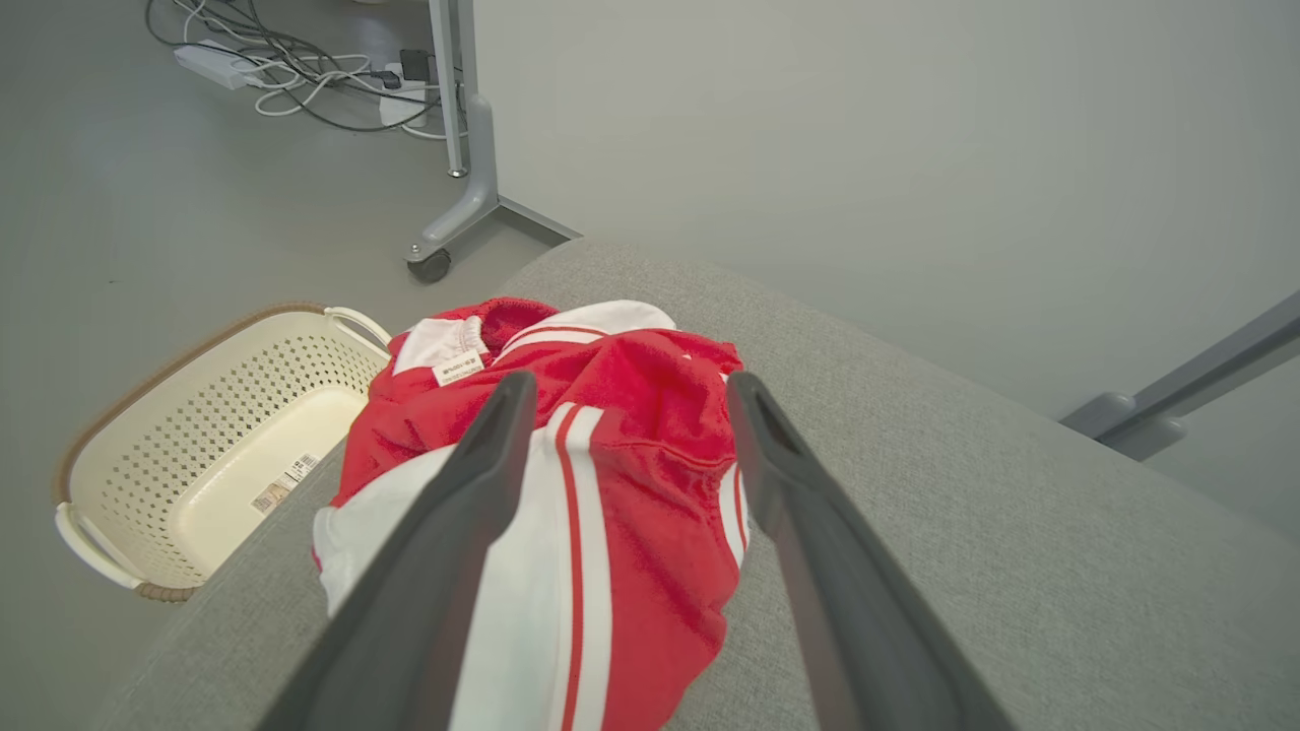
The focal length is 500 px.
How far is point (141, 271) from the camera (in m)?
0.813
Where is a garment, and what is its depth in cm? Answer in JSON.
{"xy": [611, 570], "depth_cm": 17.4}
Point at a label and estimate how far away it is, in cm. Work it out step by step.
Position in the image: (462, 367)
Opposite edges: (435, 377), (481, 358)
Apparent size = √((481 - 435)² + (377 - 358)²) = 50 px
Real size ≈ 2.7 cm
Depth = focal length × real size / apparent size = 500 × 2.7 / 50 = 27.0 cm
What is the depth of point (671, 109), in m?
0.636
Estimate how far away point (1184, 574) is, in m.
0.303
